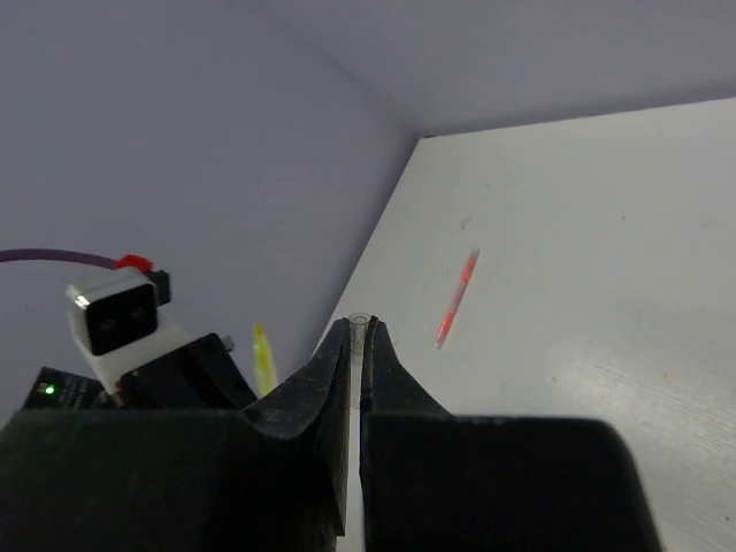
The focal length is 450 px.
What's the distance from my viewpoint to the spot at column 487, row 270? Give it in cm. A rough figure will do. about 62 cm
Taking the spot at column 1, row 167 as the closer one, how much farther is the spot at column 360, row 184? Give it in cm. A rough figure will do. about 28 cm
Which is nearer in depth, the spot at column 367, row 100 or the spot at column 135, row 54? the spot at column 135, row 54
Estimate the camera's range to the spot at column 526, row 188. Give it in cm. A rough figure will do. about 63 cm
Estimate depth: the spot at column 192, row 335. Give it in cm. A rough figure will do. about 79 cm
